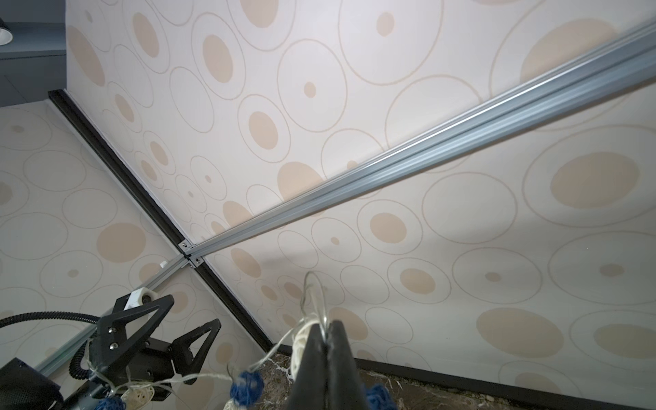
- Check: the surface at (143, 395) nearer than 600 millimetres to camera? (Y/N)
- Y
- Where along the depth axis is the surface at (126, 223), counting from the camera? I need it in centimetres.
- approximately 66.3 centimetres
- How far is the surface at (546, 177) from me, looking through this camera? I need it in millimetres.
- approximately 239 millimetres
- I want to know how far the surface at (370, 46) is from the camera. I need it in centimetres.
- approximately 24.9 centimetres
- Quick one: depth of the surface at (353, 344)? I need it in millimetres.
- approximately 602 millimetres
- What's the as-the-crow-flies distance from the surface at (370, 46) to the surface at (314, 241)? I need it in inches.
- approximately 12.8 inches
